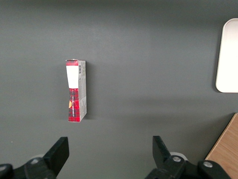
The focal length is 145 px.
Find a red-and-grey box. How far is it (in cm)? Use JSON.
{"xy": [76, 91], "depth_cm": 45.7}
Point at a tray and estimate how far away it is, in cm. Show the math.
Pixel: (227, 56)
Opposite edges: (226, 22), (226, 92)
Apparent size = 92 - 22 = 70 px
True size ~ 25.3 cm
Depth = focal length * true size / apparent size = 145 * 25.3 / 70 = 52.4 cm
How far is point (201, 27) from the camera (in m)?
0.510
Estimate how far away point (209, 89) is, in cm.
55.3
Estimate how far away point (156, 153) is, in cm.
12.3
